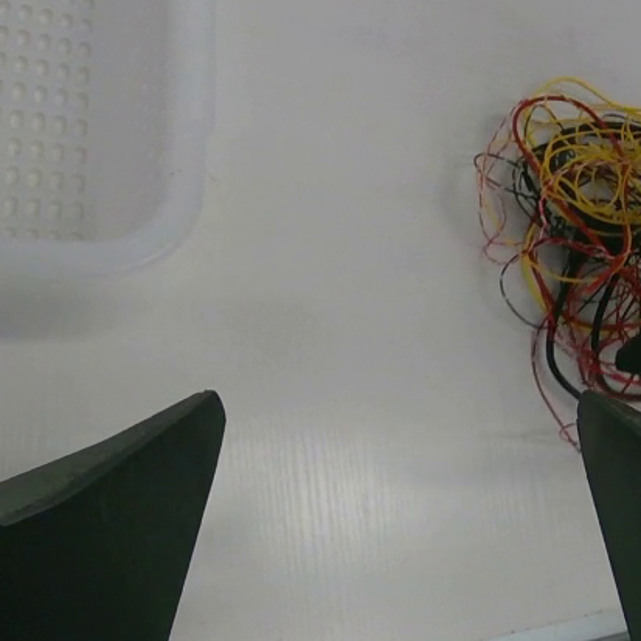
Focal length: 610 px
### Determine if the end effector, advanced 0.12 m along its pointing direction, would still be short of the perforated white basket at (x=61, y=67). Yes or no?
yes

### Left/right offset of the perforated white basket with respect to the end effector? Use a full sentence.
The lateral move that lines the hand up with the perforated white basket is 0.171 m left.

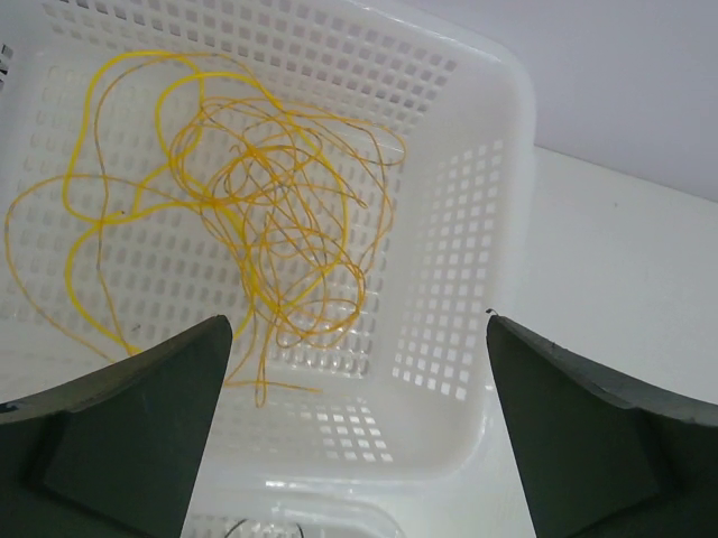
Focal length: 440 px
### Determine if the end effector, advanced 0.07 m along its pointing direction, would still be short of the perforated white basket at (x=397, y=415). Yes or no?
no

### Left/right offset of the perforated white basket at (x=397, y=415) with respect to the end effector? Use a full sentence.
The lateral move that lines the hand up with the perforated white basket at (x=397, y=415) is 0.026 m right.

